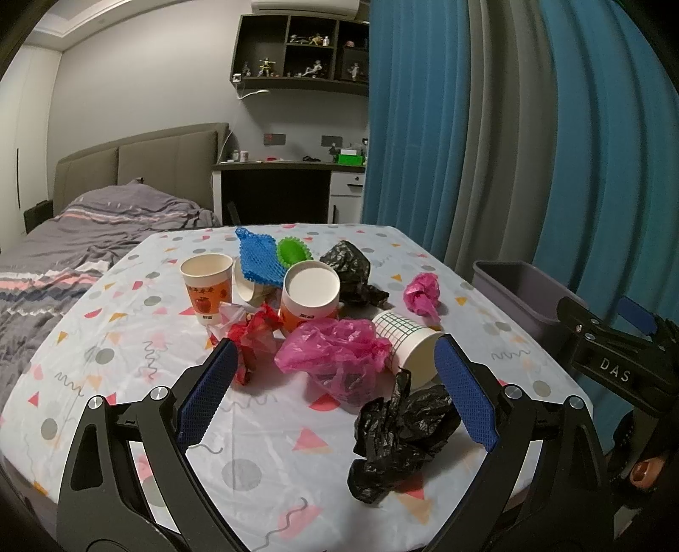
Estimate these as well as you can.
Give the depth of pixel (223,245) relative to the camera. Report lengths in cm. A rough figure will do. Just the number. -> 59
Depth estimate for pixel (376,319), please. Report lengths in cm. A rough figure will do. Just the number. -> 29
Tell me whether pixel (145,135) is closer to the camera than pixel (362,376). -> Nope.
Now find how far pixel (209,111) is from pixel (223,245). Report lengths in cm. A rough figure will do. Just the number. -> 169
Where along the depth axis is pixel (209,111), counting from the camera (cm)? A rough figure will do. Just the number. -> 157
Distance of pixel (362,376) relative to pixel (145,135) (cm)? A rough figure will do. Just the number. -> 229
I want to know how far pixel (376,319) is from pixel (328,94). Report lengths in cm. A rough figure will do. Just the number. -> 208
What distance separates pixel (313,84) from the camera (cm)? A rough figure will do. Just the number. -> 153
